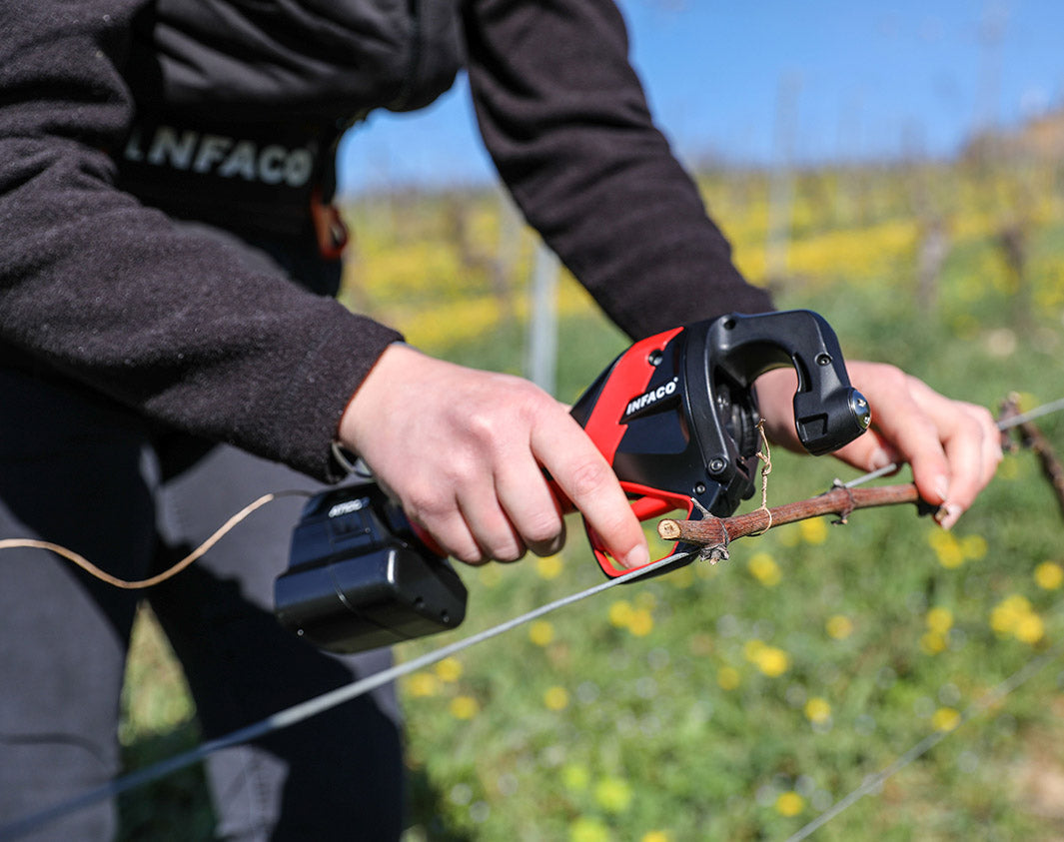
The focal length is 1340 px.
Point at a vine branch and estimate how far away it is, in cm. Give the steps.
Pixel: (781, 514)
Opposite edges: (666, 540), (915, 489)
Size in pixels = √((915 - 666)² + (540 - 489)²) = 254 px
Actual size ≈ 10.8 cm
Depth = focal length × actual size / size in pixels = 1340 × 10.8 / 254 = 57.0 cm
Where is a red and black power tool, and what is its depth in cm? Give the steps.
Pixel: (632, 425)
Opposite edges: (279, 616), (840, 353)
Size in pixels = √((840 - 279)² + (616 - 353)²) = 620 px
Actual size ≈ 27.5 cm
Depth = focal length × actual size / size in pixels = 1340 × 27.5 / 620 = 59.4 cm
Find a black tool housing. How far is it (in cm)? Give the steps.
Pixel: (363, 575)
Opposite edges: (293, 545), (463, 617)
Size in pixels = √((463 - 293)² + (617 - 545)²) = 185 px
Actual size ≈ 8.9 cm
Depth = focal length × actual size / size in pixels = 1340 × 8.9 / 185 = 64.5 cm
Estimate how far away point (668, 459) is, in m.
0.576
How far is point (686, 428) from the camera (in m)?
0.570
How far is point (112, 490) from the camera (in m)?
0.659
